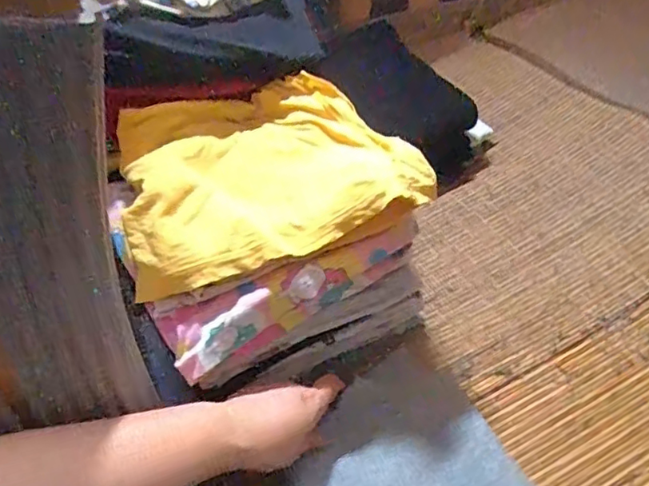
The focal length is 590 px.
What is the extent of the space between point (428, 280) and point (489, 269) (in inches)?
3.00

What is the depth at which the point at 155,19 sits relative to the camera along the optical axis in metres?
0.502

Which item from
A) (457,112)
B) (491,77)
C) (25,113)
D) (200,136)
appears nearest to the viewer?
(25,113)

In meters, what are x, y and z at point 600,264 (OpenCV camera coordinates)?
(0.319, 0.025, 0.679)

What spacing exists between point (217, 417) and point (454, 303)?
330 millimetres

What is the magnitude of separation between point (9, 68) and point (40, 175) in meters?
0.090

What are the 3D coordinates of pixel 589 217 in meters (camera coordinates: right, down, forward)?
(0.326, -0.031, 0.723)

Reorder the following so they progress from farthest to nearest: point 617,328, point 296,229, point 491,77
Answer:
point 491,77 > point 617,328 > point 296,229

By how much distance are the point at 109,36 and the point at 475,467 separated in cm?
46.7

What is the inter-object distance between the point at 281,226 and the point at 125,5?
23.3 centimetres

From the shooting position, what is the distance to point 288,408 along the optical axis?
456mm

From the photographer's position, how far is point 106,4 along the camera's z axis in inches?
19.60

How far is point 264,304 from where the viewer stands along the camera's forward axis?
18.29 inches

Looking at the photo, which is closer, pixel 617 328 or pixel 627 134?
pixel 617 328

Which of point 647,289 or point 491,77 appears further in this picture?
point 491,77

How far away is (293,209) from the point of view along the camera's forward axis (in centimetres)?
49.0

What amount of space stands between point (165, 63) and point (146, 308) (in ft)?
0.728

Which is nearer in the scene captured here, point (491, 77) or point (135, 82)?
point (135, 82)

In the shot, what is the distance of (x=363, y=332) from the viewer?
0.557m

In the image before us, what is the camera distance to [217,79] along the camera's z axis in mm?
577

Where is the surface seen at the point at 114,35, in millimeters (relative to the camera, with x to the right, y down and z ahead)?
(-168, -166, 469)

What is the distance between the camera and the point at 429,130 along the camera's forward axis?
0.781 m

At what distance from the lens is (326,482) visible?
0.486 m
